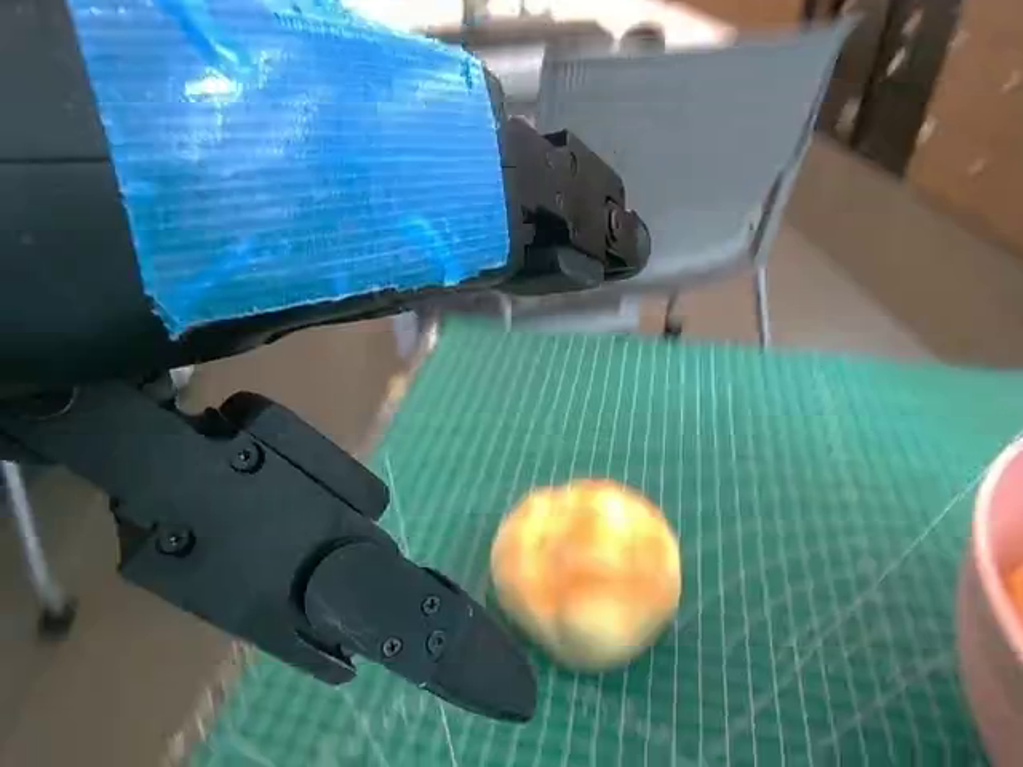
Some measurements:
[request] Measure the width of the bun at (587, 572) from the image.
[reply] 3.3 inches
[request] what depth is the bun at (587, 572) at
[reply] 9.2 inches
